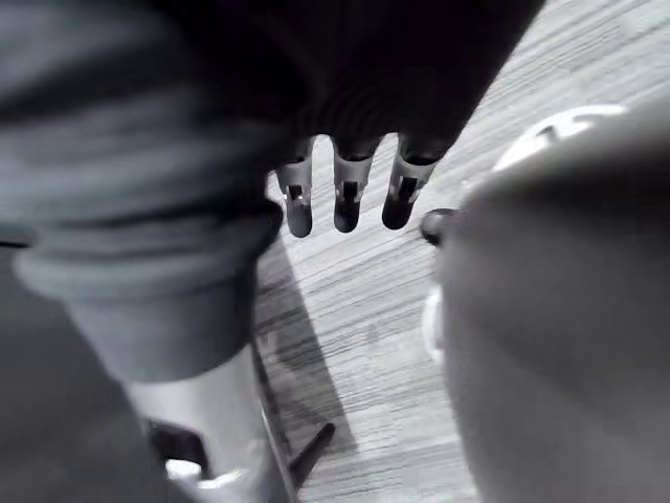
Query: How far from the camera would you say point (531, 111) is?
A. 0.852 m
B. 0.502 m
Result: B
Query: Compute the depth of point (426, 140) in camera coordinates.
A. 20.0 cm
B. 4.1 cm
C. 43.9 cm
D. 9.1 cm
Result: D
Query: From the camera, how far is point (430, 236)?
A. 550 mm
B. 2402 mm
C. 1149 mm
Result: A
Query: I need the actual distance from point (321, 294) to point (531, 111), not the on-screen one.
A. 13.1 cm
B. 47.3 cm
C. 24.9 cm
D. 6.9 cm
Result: B
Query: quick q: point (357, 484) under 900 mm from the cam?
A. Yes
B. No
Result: A
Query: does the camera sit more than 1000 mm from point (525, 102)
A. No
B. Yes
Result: A
